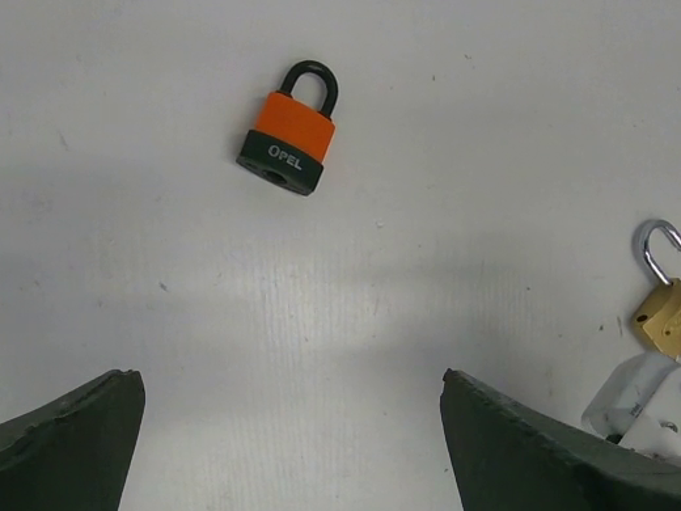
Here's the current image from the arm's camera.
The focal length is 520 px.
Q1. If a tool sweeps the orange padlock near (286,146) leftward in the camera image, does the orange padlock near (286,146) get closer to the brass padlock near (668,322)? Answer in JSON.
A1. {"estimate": "no"}

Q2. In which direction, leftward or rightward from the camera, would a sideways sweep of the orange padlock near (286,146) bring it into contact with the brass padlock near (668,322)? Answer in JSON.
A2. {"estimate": "rightward"}

